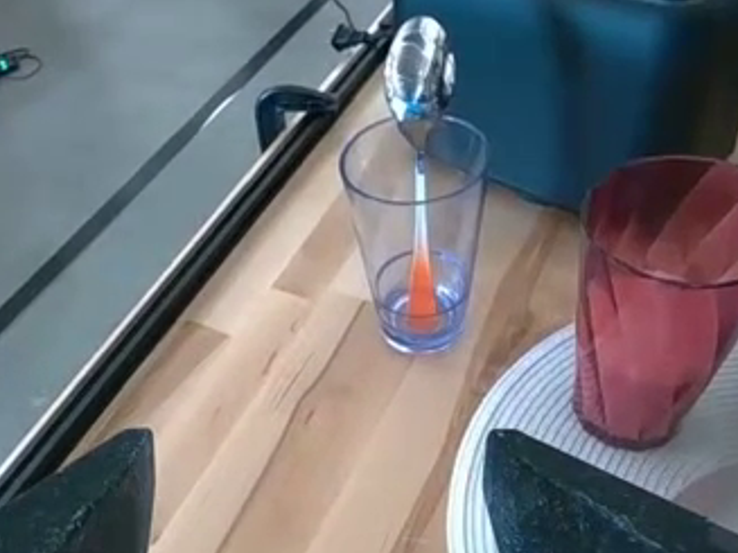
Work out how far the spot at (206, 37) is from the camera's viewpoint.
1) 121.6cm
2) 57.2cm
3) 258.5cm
3
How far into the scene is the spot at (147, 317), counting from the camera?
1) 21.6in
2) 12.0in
1
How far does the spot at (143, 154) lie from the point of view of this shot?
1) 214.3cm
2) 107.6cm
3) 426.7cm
1
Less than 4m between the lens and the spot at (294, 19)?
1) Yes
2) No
1
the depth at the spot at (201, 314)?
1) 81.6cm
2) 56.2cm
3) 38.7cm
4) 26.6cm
2
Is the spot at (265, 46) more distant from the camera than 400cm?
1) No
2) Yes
1
